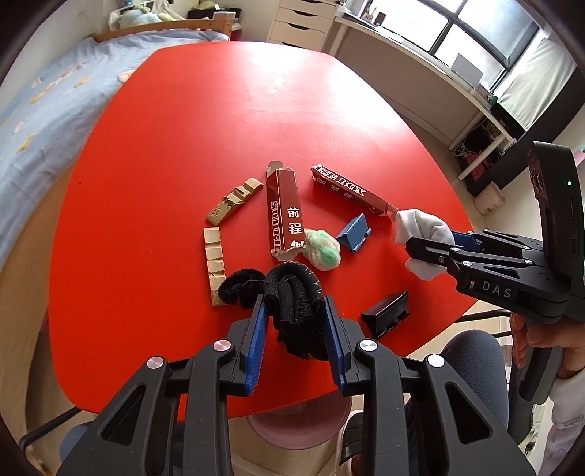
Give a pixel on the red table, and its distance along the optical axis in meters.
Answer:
(219,110), 0.232 meters

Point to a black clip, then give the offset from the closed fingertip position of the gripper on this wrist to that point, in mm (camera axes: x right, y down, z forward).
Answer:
(386, 318), offset (69, 18, 23)

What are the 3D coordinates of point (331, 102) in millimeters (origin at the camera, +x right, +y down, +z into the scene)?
(60, -236, 309)

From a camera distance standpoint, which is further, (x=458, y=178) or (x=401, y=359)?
(x=458, y=178)

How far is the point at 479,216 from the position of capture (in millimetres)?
1239

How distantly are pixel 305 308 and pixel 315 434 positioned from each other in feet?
1.374

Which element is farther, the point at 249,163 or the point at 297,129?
the point at 297,129

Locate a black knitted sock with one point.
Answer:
[293, 303]

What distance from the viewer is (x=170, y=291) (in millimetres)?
135

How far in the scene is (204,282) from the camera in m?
0.145

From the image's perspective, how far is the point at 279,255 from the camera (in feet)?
0.528

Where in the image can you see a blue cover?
(43, 92)

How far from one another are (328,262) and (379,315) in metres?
0.054

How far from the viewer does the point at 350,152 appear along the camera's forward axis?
25.2 cm

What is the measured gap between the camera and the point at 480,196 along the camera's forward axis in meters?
1.240

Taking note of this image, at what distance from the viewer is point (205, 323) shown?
0.436ft

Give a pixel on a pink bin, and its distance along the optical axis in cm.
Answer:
(299,429), 37.8 cm

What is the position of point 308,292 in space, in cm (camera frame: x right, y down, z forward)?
(0.7, 2.4, 11.8)

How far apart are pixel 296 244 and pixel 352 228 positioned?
53mm

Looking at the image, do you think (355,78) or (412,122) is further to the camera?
(412,122)

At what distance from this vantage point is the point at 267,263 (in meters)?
0.163

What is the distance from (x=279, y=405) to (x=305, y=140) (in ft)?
0.843

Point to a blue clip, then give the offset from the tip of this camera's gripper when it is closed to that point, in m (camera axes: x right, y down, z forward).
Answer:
(355,233), offset (0.051, -0.047, 0.053)
